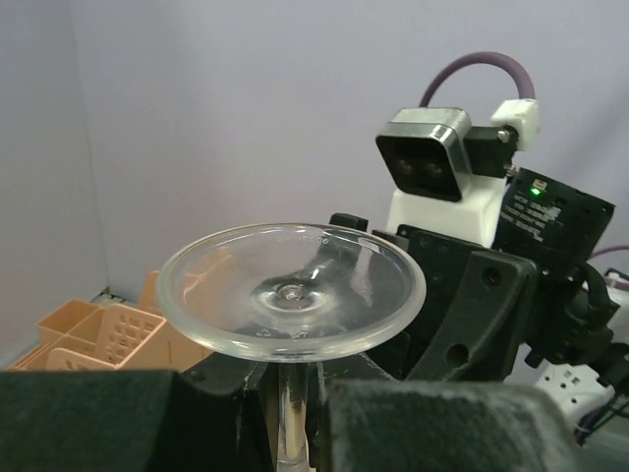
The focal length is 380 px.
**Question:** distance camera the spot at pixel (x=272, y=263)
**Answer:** Roughly 11.2 centimeters

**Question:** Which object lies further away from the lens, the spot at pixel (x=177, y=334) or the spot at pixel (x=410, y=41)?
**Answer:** The spot at pixel (x=410, y=41)

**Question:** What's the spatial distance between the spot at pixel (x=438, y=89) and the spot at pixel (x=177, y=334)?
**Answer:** Roughly 51.8 centimeters

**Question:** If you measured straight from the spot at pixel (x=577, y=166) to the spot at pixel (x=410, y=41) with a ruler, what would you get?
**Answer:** Roughly 32.4 centimeters

